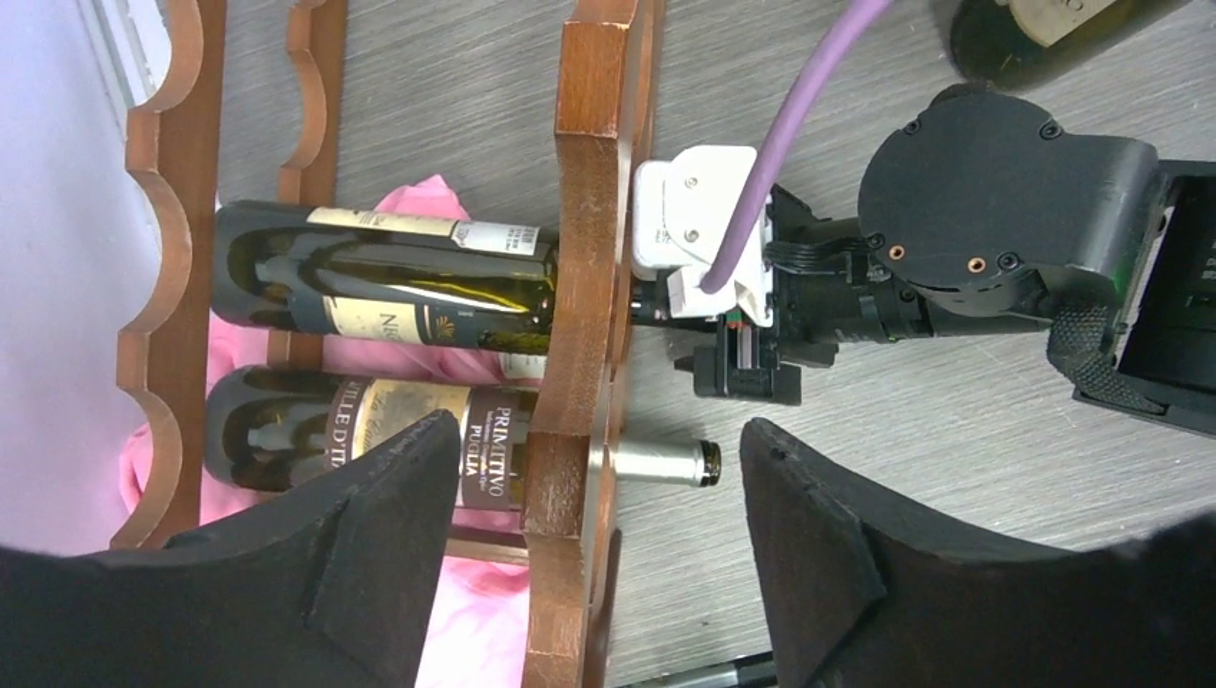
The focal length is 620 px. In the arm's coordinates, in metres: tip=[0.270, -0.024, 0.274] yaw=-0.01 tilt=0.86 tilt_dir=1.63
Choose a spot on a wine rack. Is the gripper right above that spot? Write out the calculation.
Wine rack: pixel (568, 541)
Spot straight below the gripper: (598, 421)
Error right in the picture ≈ -0.008 m
Error up in the picture ≈ -0.029 m
Picture right, in the arm's axes = (cos(yaw), sin(yaw)) = (cos(-0.01), sin(-0.01)) = (1.000, -0.010)
Picture up, in the arm's axes = (-sin(yaw), cos(yaw)) = (0.010, 1.000)
Move = error right × picture right + error up × picture up = -0.008 × (1.000, -0.010) + (-0.029) × (0.010, 1.000) = (-0.008, -0.029) m
Target = tip + move = (0.270, -0.024) + (-0.008, -0.029) = (0.262, -0.053) m
Distance to move = √((-0.008)² + (-0.029)²) = 0.030 m
Lined up (within 0.02 m)? 0.030 ≥ 0.02, so no
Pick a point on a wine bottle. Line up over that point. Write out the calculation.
Wine bottle: pixel (327, 271)
Spot straight below the gripper: (598, 421)
Error right in the picture ≈ -0.163 m
Error up in the picture ≈ 0.055 m
Picture right, in the arm's axes = (cos(yaw), sin(yaw)) = (cos(-0.01), sin(-0.01)) = (1.000, -0.010)
Picture up, in the arm's axes = (-sin(yaw), cos(yaw)) = (0.010, 1.000)
Move = error right × picture right + error up × picture up = -0.163 × (1.000, -0.010) + 0.055 × (0.010, 1.000) = (-0.162, 0.057) m
Target = tip + move = (0.270, -0.024) + (-0.162, 0.057) = (0.108, 0.033) m
Distance to move = √((-0.162)² + 0.057²) = 0.172 m
Lined up before moving (within 0.02 m)? 0.172 ≥ 0.02, so no
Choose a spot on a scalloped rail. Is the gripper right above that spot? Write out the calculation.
Scalloped rail: pixel (175, 121)
Spot straight below the gripper: (598, 421)
Error right in the picture ≈ -0.198 m
Error up in the picture ≈ 0.116 m
Picture right, in the arm's axes = (cos(yaw), sin(yaw)) = (cos(-0.01), sin(-0.01)) = (1.000, -0.010)
Picture up, in the arm's axes = (-sin(yaw), cos(yaw)) = (0.010, 1.000)
Move = error right × picture right + error up × picture up = -0.198 × (1.000, -0.010) + 0.116 × (0.010, 1.000) = (-0.197, 0.118) m
Target = tip + move = (0.270, -0.024) + (-0.197, 0.118) = (0.073, 0.094) m
Distance to move = √((-0.197)² + 0.118²) = 0.230 m
Lined up (within 0.02 m)? 0.230 ≥ 0.02, so no
